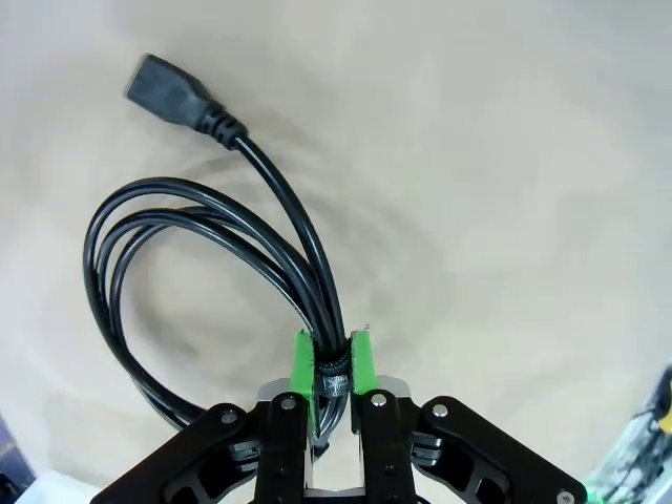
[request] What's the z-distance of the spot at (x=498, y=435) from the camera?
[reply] 8.8 centimeters from the camera.
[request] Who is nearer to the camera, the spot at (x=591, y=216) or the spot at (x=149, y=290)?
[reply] the spot at (x=591, y=216)
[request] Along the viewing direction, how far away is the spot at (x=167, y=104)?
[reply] I'd say 13.5 centimeters.
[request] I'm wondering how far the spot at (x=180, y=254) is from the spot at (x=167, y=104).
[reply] Looks like 7.7 centimeters.
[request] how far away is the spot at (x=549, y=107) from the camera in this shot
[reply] Close to 14.5 centimeters.
